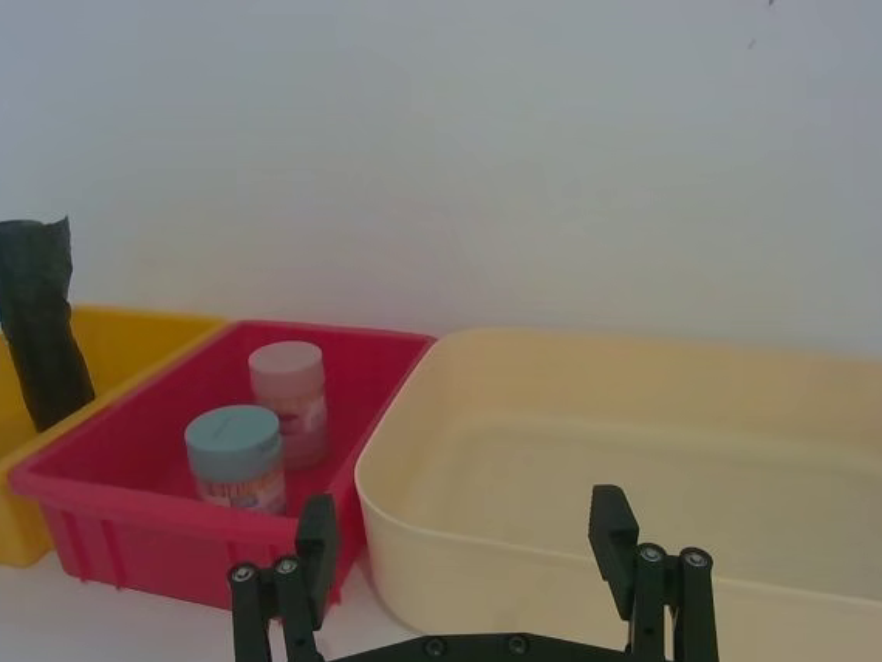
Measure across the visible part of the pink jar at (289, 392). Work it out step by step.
Real size ≈ 8.9 cm
Edge pixels: (282, 342), (300, 467)
Size in the image = sqrt((300 - 282)^2 + (467 - 342)^2) = 126 px
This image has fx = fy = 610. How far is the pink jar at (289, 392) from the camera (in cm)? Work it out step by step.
Depth = focal length * real size / size in the image = 610 * 8.9 / 126 = 43.1 cm
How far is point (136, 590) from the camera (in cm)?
33.5
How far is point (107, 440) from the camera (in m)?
0.372
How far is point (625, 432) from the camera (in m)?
0.479
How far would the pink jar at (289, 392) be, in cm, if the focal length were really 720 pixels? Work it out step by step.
Depth = focal length * real size / size in the image = 720 * 8.9 / 126 = 50.9 cm
